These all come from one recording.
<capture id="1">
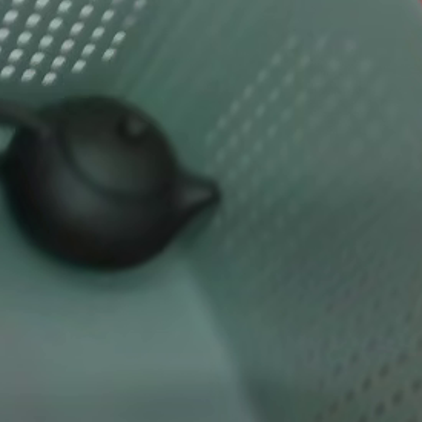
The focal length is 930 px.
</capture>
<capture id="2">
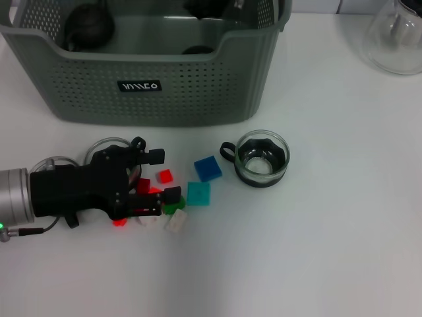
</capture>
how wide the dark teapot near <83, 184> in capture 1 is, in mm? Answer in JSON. {"estimate_mm": 85}
